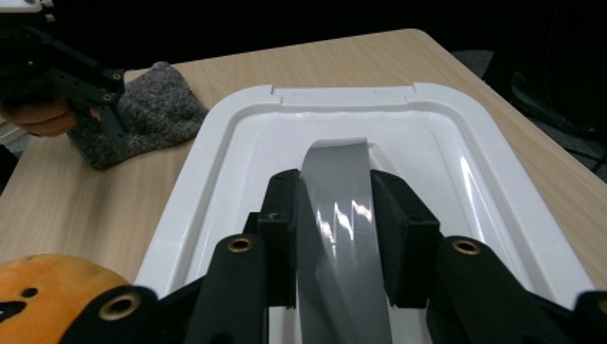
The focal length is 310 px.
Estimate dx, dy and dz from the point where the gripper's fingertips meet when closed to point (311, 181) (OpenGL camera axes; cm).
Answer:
(-0.6, 0.4, 1.8)

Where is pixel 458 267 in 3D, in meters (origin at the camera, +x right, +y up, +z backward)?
(0.031, -0.019, -0.062)

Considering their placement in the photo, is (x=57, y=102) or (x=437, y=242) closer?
(x=437, y=242)

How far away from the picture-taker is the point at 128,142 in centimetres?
34.8

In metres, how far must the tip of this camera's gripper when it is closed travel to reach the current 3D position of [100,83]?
0.242

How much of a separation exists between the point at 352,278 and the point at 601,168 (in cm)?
163.6

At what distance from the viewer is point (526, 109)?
1415mm

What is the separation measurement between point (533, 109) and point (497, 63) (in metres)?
0.265

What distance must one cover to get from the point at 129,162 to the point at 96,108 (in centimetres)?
11.1

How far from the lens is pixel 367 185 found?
0.092m

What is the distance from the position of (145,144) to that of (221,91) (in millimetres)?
136

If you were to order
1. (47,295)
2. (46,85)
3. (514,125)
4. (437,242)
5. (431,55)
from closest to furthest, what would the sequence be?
(437,242), (47,295), (46,85), (514,125), (431,55)

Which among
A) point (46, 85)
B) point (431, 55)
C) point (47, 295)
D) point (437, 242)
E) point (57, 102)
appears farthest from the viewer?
point (431, 55)

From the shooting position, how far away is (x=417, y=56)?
49.3 centimetres

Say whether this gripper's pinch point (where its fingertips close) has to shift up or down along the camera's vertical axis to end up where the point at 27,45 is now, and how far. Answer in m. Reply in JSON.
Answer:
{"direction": "up", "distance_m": 0.101}

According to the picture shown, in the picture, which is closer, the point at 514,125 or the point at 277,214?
the point at 277,214

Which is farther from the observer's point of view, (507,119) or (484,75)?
(484,75)

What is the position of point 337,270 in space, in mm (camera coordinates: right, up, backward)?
(8, -25, -78)

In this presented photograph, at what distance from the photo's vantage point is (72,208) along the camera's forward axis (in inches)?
12.26

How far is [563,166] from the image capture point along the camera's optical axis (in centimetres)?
32.8

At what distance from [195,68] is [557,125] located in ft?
5.110

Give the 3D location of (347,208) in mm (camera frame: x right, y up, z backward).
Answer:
(12, -10, -87)

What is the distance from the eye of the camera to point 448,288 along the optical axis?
2.39 inches

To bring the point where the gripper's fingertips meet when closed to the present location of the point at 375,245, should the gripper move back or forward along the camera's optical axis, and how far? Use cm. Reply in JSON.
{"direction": "back", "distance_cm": 3.1}

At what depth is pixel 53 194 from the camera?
1.064 feet

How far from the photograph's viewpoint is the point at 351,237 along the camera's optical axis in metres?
0.082

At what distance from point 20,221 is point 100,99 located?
0.542ft
